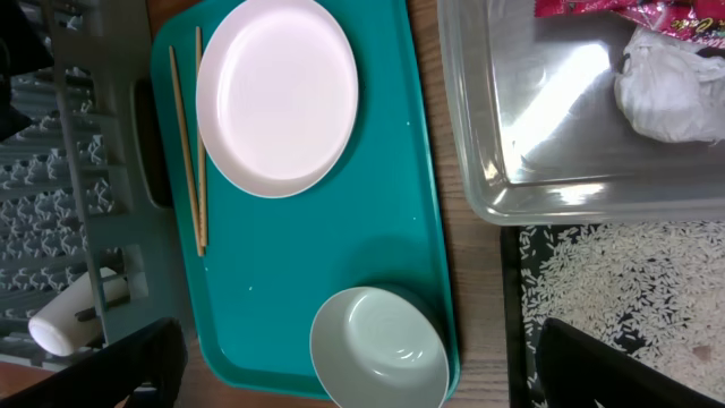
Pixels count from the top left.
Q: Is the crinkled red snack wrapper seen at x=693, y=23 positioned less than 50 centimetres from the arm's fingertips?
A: yes
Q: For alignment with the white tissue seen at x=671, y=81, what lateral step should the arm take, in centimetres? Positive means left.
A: -17.5
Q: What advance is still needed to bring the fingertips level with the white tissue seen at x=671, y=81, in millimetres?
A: 144
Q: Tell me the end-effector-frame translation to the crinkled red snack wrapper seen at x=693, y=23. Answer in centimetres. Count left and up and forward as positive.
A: -17.7, 7.7, 14.6
